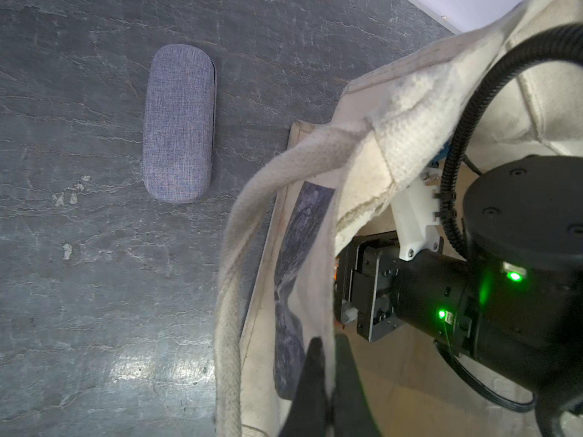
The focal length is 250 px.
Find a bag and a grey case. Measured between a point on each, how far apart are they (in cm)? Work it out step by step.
Bag: at (345, 169), depth ≈ 8.5 cm
Grey case: at (177, 139), depth ≈ 25.6 cm
Difference across the image ≈ 16.4 cm
Depth difference = 25.6 - 8.5 = 17.1 cm
Distance = √(difference across the image² + depth difference²) = √(16.4² + 17.1²) = 23.7 cm
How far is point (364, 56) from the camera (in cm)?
39.8
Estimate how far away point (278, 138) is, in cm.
33.3
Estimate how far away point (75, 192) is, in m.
0.25
